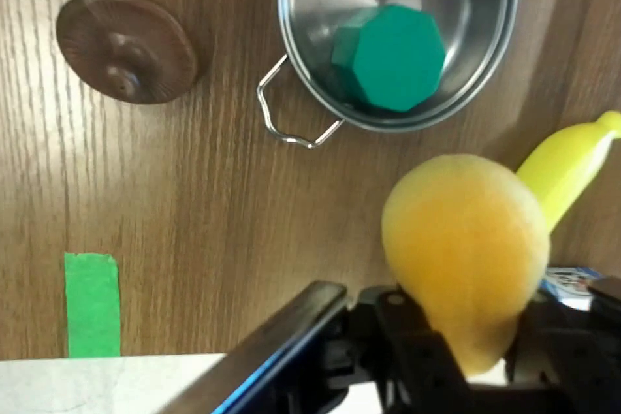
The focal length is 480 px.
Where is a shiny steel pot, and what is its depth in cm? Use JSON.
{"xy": [473, 14], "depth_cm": 21.6}
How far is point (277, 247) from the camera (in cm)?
24.5
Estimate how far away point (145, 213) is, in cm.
22.0
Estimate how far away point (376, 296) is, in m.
0.13
